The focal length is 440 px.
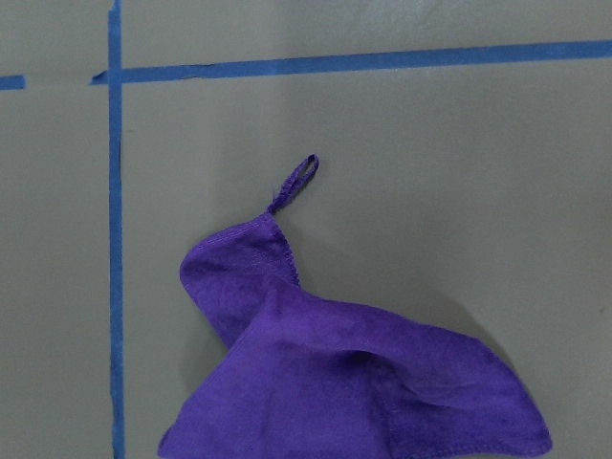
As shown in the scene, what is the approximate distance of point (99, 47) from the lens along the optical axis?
306 millimetres

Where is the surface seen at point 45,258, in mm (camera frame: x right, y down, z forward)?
(-190, 22, 321)

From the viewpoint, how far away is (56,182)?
1.038ft

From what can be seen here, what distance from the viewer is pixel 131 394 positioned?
313 mm

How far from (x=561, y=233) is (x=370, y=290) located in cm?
11.7

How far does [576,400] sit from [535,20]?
0.742 feet

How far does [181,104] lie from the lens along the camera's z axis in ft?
0.978

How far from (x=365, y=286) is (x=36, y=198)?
0.799 ft

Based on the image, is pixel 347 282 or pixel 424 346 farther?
pixel 347 282

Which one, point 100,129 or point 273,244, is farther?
point 100,129

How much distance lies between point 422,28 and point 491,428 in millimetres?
243

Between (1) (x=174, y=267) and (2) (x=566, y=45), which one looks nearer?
(2) (x=566, y=45)

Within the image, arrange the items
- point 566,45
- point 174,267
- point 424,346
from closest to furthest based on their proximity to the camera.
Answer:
1. point 424,346
2. point 566,45
3. point 174,267

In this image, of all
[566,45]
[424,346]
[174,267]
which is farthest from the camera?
[174,267]

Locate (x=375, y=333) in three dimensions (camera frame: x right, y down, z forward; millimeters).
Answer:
(35, 54, 225)

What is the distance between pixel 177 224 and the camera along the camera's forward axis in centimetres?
30.2

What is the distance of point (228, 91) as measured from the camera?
0.958 ft

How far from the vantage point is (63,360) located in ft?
1.054

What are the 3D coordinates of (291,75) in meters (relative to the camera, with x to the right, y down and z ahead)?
(-0.010, -0.098, 0.284)

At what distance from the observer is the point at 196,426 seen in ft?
0.794

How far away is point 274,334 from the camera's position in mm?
219

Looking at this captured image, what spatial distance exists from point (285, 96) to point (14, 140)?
0.203 m

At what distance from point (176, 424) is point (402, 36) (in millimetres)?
263
